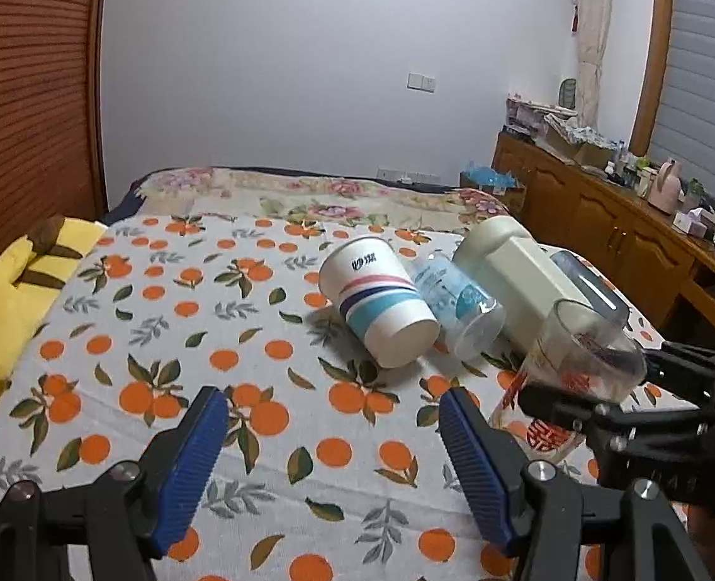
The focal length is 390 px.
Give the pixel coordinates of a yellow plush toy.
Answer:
(0, 310)

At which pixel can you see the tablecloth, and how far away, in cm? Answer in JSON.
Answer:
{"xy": [214, 328], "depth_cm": 28.3}

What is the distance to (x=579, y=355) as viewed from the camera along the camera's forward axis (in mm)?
153

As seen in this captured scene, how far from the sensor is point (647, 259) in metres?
1.234

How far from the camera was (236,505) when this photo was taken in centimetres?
17.3

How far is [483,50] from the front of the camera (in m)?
1.951

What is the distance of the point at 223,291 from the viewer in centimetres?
32.3

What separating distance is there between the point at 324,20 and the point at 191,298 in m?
2.038

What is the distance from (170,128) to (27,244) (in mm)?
1785

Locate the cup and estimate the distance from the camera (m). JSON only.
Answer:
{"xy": [569, 379], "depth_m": 0.157}

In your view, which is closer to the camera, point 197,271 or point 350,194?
point 197,271

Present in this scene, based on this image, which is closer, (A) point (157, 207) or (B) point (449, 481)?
(B) point (449, 481)

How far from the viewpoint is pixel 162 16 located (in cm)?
148.7

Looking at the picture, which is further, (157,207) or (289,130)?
(289,130)

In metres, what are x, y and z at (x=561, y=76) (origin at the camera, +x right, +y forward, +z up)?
(1.432, 2.104, 1.470)

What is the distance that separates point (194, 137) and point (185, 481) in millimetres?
2255

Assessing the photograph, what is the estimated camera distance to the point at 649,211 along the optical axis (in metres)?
1.284

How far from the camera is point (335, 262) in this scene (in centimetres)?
29.3

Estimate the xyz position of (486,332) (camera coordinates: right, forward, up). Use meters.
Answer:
(0.102, 0.293, -0.033)

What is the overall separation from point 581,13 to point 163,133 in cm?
259.8
